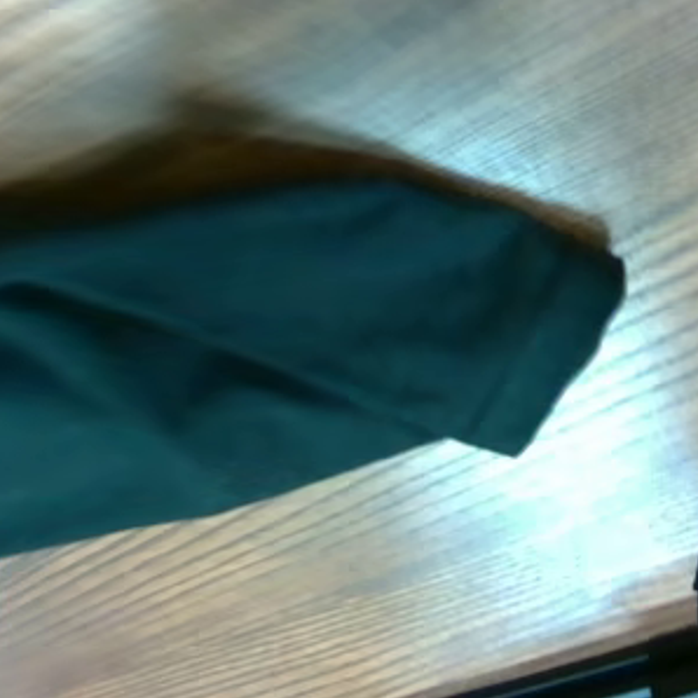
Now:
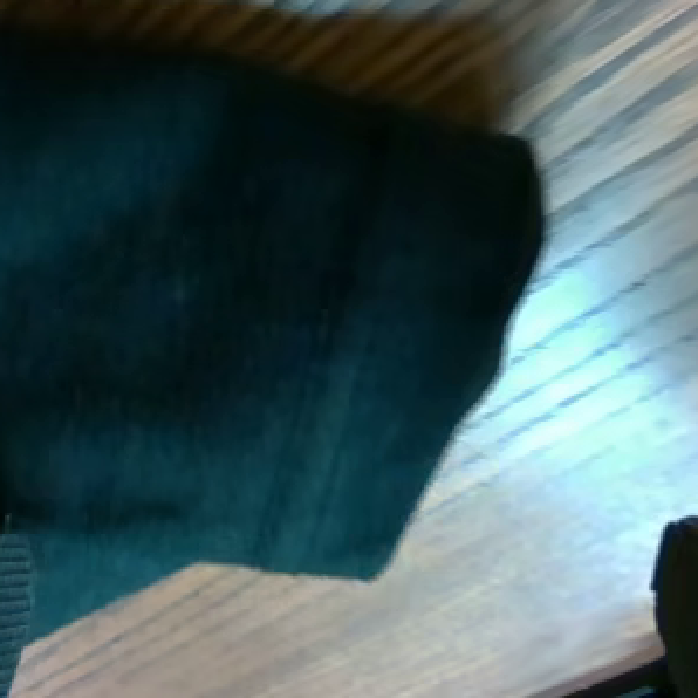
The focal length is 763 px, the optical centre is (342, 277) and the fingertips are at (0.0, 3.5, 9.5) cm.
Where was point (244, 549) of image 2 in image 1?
[465, 425]
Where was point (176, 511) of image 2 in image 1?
[441, 398]
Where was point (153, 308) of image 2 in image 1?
[464, 295]
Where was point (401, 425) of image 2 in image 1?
[549, 369]
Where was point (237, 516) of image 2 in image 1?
[468, 405]
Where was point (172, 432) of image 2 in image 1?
[455, 351]
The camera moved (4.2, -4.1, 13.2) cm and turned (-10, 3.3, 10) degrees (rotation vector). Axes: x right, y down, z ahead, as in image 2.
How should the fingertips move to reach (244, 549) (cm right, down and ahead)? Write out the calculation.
In image 1: (465, 425)
Lens distortion: small
Corrected for the turn = (465, 425) rotated by (10, -3.3, -10) degrees = (431, 271)
Disparity in y = 271 - 549 = -278 px
Pixels from centre = 271 - 277 = -6 px
Depth = (focal length × move down - pixels from centre × move ahead) / disparity = (763 × (-4.1) - (-6) × 13.2) / (-278) = (-3128.3 - (-79.2)) / (-278) = -3049.1 / (-278) = 11.0 cm
Right of the camera = (x - centre x) × depth / focal length = (244 - 342) × 11.0 / 763 = -1.4 cm
Down from the camera = (y - centre y) × depth / focal length = (549 - 277) × 11.0 / 763 = 3.9 cm
From the fingertips = (right, down, depth) - fingertips = (-1.4, 3.9, 11.0) - (0.0, 3.5, 9.5) = (-1.4, 0.4, 1.5) cm
Would the fingertips close on that exact spot? maybe
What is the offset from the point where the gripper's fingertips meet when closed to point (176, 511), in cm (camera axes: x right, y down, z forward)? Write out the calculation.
In image 1: (441, 398)
Lens distortion: small
Corrected for the turn = (441, 398) rotated by (10, -3.3, -10) degrees = (404, 249)
Disparity in y = 249 - 511 = -262 px
Pixels from centre = 249 - 277 = -28 px
Depth = (focal length × move down - pixels from centre × move ahead) / disparity = (763 × (-4.1) - (-28) × 13.2) / (-262) = (-3128.3 - (-369.6)) / (-262) = -2758.7 / (-262) = 10.5 cm
Right of the camera = (x - centre x) × depth / focal length = (176 - 342) × 10.5 / 763 = -2.3 cm
Down from the camera = (y - centre y) × depth / focal length = (511 - 277) × 10.5 / 763 = 3.2 cm
From the fingertips = (right, down, depth) - fingertips = (-2.3, 3.2, 10.5) - (0.0, 3.5, 9.5) = (-2.3, -0.3, 1.0) cm
Would the fingertips close on that exact spot? maybe
